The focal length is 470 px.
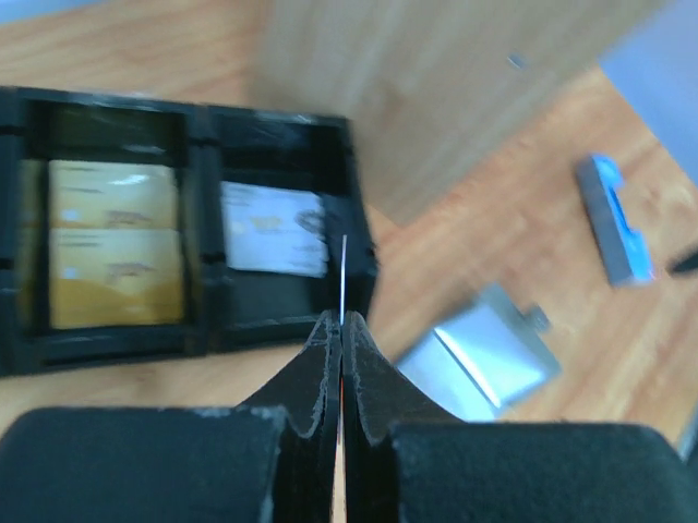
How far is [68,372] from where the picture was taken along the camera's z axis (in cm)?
32.4

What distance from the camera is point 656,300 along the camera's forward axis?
58.3 centimetres

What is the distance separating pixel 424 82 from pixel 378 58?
0.124 feet

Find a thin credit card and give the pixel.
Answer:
(344, 272)

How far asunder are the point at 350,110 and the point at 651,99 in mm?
599

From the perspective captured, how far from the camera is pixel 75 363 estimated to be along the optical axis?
0.301 metres

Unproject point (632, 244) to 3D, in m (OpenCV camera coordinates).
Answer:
(0.332, -0.020, 0.552)

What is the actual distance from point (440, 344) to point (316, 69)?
0.259 m

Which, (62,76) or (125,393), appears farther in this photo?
(62,76)

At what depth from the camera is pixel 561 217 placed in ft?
1.876

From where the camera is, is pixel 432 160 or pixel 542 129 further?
pixel 542 129

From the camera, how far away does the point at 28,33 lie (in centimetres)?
40.3

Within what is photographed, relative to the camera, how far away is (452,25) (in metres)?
0.299

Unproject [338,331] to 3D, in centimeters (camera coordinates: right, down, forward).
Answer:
(-0.3, 1.9, 12.5)

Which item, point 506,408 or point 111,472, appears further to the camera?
point 506,408

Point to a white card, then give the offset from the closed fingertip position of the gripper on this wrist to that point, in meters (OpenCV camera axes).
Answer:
[274, 229], offset (-0.062, -0.047, 0.258)

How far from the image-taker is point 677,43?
68.1cm

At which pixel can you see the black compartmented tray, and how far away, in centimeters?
(202, 272), 30.6 centimeters

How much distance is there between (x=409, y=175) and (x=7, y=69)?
347 mm

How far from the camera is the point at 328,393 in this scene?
8.6cm
